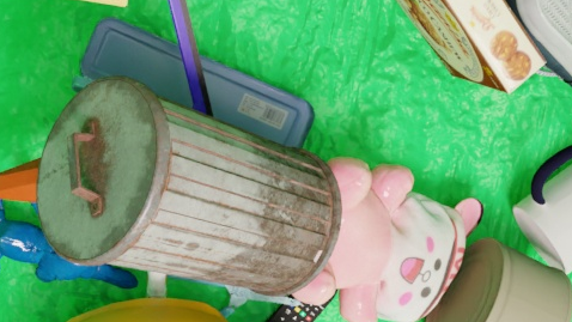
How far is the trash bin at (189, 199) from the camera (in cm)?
80.2
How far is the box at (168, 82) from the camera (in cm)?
92.3
